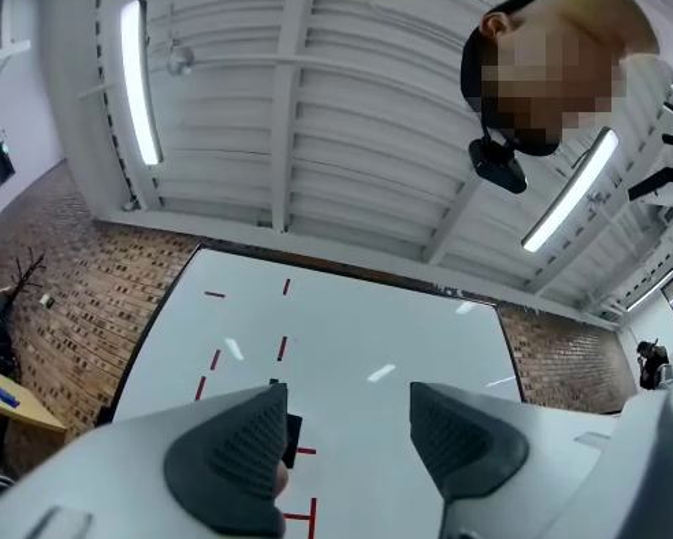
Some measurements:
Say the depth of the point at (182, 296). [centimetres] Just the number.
52.8

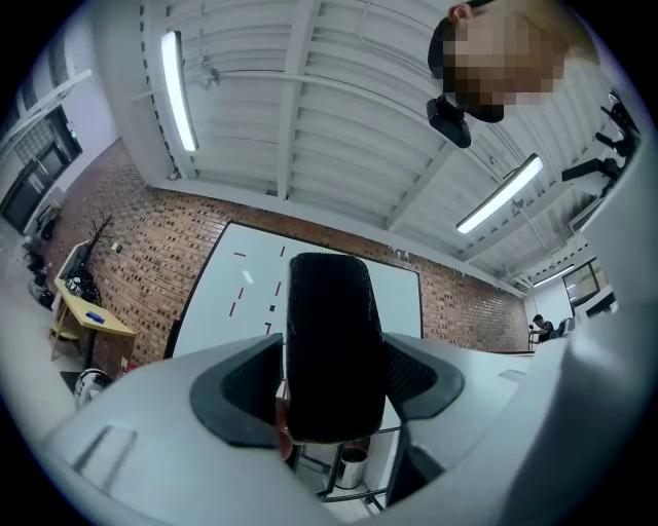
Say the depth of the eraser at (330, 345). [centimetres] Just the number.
8.8

